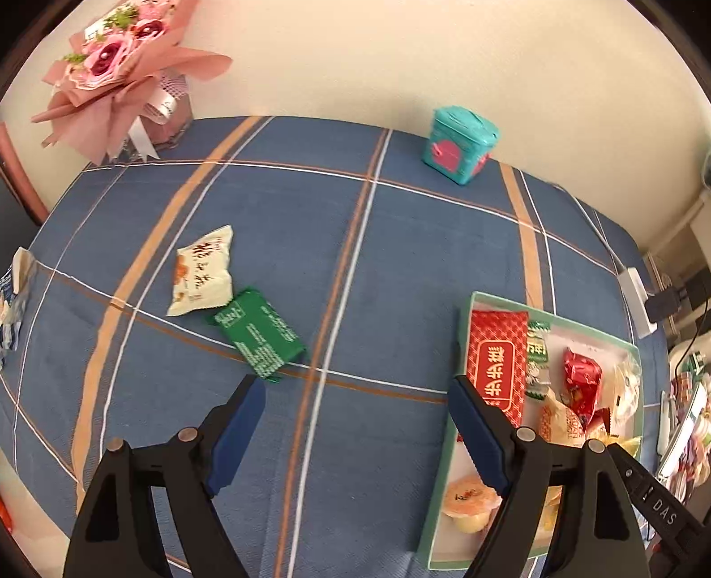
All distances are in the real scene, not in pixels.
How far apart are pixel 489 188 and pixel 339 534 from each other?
1.414 feet

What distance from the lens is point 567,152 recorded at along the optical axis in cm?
32.9

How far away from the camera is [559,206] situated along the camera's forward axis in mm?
357

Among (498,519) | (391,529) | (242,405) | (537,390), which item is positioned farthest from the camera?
(537,390)

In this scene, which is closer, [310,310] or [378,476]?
[378,476]

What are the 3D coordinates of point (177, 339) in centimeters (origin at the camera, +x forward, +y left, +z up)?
(20.5, 15.9, -4.2)

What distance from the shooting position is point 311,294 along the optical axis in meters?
0.238

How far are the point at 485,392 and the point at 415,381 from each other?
58 mm

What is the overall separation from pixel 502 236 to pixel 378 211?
0.153 m

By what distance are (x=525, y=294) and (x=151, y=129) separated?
567 mm

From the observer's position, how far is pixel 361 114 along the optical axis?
0.381 m

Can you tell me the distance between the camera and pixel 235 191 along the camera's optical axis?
0.291m

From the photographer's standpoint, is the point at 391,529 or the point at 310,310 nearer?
the point at 391,529

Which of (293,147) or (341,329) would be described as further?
(293,147)

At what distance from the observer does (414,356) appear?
8.64 inches

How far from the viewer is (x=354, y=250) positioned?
0.263 meters

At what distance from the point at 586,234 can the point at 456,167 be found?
0.863 feet

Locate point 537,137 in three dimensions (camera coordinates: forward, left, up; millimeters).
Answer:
(332, -300, 258)

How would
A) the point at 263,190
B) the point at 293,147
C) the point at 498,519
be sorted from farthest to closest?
the point at 293,147, the point at 263,190, the point at 498,519

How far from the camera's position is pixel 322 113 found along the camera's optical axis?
1.268 feet

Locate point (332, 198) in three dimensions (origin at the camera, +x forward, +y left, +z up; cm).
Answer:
(29.4, 2.5, 10.0)

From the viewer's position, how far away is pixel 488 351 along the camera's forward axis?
205 mm

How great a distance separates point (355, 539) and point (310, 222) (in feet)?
0.953
